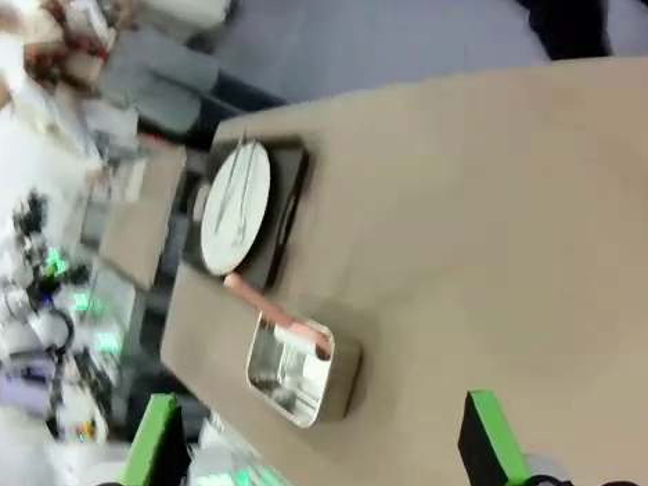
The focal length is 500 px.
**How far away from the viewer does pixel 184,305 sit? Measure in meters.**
1.09 m

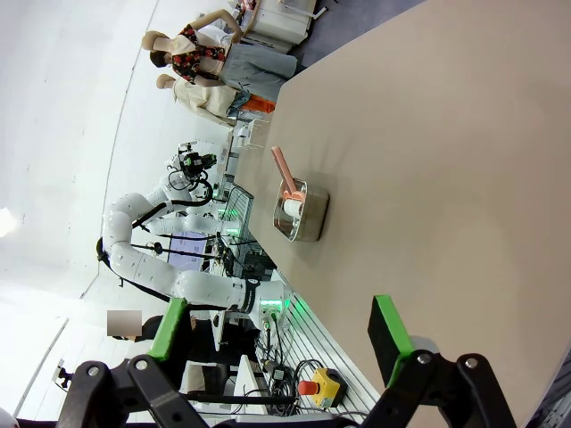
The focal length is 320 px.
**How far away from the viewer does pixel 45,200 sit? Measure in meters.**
3.59 m

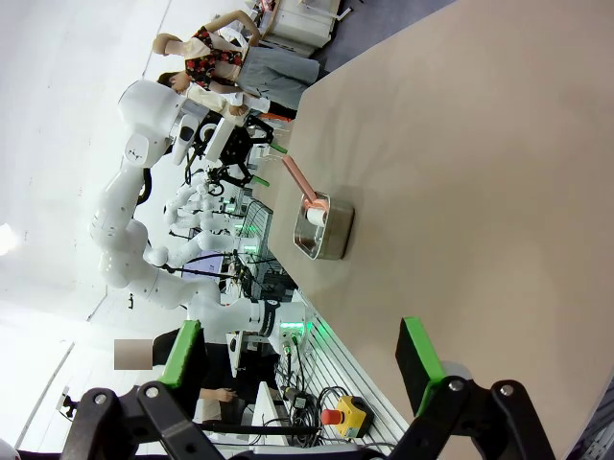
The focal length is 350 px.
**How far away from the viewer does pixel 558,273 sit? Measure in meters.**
0.25 m

